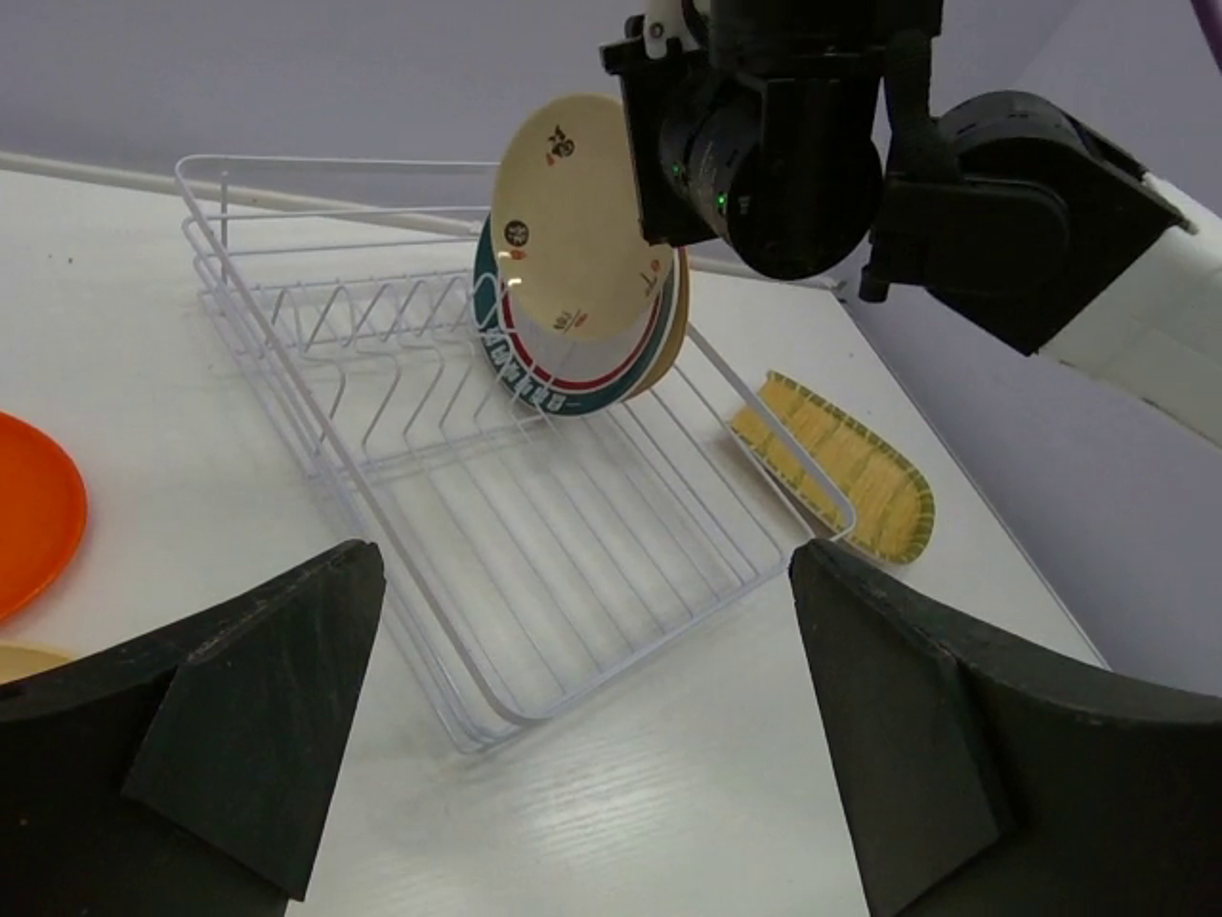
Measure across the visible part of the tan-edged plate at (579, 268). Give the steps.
Physical size ≈ 15.0 cm
Edges: (534, 112), (611, 334)
Size in pixels = √((611 − 534)² + (334 − 112)²) = 235 px
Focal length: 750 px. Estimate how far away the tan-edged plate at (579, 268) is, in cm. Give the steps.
Depth = focal length × physical size / size in pixels = 750 × 15.0 / 235 = 47.9 cm
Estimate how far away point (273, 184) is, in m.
0.643
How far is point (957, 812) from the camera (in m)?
0.082
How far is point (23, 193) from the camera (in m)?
0.524
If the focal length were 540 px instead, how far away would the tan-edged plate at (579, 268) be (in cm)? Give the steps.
Depth = focal length × physical size / size in pixels = 540 × 15.0 / 235 = 34.5 cm
